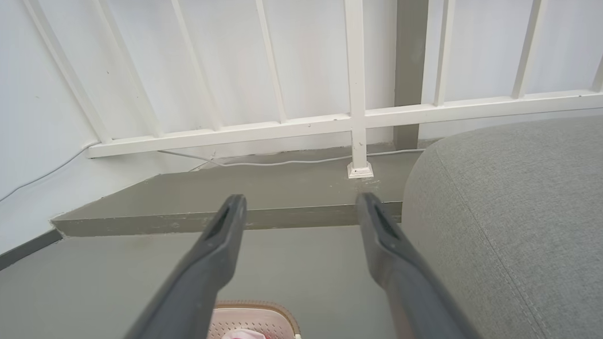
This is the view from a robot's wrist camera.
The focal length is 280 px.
From where this photo was taken, how far away is the point at 395,141 (millimeters)? Roughly is fine. Spell it out. Nine hundred eighty-six millimetres
Relative to the camera, is the basket farther off than the point at 310,210? (Y/N) N
Is the camera more than 800 millimetres away from the point at 104,193? (Y/N) Y
